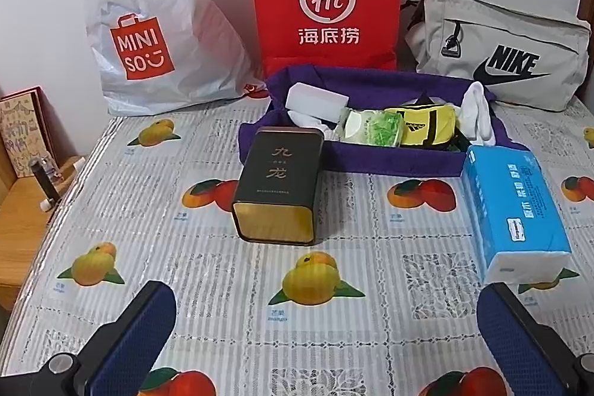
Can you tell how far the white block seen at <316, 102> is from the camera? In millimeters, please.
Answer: The camera is separated from the white block seen at <316, 102> by 498 millimeters.
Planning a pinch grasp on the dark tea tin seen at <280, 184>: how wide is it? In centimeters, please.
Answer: A grasp on the dark tea tin seen at <280, 184> requires a jaw opening of about 8 centimeters.
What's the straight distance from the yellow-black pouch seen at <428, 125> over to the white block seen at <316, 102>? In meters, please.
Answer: Measured point to point, the yellow-black pouch seen at <428, 125> and the white block seen at <316, 102> are 0.16 meters apart.
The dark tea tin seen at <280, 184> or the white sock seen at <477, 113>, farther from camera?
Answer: Between the dark tea tin seen at <280, 184> and the white sock seen at <477, 113>, the one lying at greater depth is the white sock.
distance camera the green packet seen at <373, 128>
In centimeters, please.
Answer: The depth of the green packet seen at <373, 128> is 46 centimeters.
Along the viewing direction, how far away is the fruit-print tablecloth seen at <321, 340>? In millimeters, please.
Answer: The distance between the lens and the fruit-print tablecloth seen at <321, 340> is 300 millimeters.
